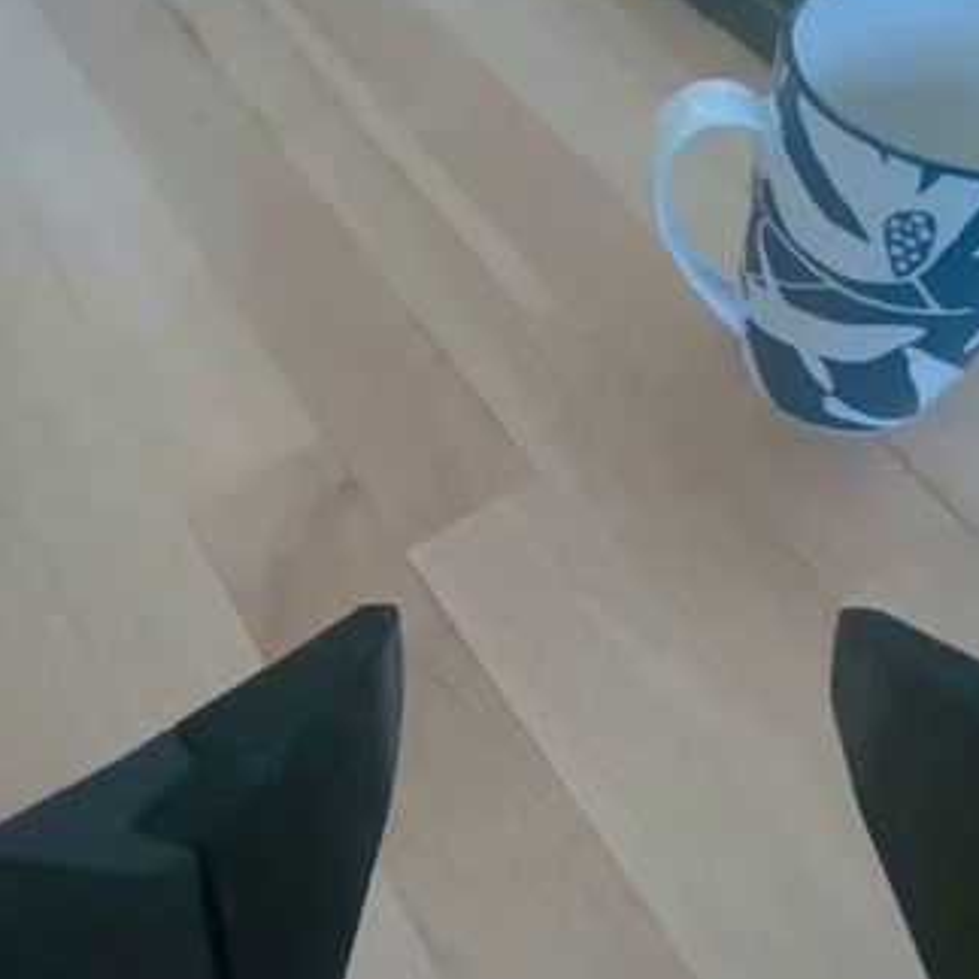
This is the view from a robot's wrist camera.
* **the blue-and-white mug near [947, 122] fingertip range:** 0.232 m
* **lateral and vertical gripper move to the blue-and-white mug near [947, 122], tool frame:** 0.106 m to the right / 0.060 m up
